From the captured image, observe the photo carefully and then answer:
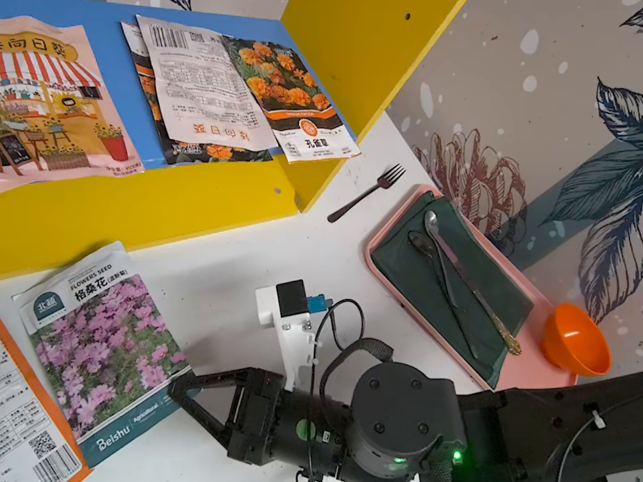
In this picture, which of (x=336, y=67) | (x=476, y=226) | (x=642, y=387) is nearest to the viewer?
(x=642, y=387)

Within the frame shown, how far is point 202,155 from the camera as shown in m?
0.409

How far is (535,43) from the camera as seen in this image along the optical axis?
0.807m

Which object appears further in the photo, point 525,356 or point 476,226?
point 476,226

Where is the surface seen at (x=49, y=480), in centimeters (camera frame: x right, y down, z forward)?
(-22.3, 18.4, 33.2)

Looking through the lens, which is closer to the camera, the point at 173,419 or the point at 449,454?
the point at 449,454

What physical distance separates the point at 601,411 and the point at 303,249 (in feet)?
1.286

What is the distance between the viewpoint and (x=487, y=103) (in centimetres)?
88.1

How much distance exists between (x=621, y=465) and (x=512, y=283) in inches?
22.08

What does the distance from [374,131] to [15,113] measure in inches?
25.71

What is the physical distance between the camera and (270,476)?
43.4cm

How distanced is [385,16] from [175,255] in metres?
0.337

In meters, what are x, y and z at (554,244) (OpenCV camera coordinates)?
(0.398, 0.009, 0.840)

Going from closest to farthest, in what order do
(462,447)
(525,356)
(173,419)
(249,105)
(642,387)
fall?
1. (462,447)
2. (642,387)
3. (173,419)
4. (249,105)
5. (525,356)

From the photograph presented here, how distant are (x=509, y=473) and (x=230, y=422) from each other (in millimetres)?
204

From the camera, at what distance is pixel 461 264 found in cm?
77.4

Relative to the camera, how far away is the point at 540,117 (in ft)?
2.696

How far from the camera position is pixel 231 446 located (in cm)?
32.2

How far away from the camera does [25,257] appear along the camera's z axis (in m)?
0.411

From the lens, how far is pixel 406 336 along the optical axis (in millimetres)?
635

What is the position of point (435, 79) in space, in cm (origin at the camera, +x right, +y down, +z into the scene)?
(21.6, -29.4, 94.4)

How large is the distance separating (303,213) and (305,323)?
289 mm
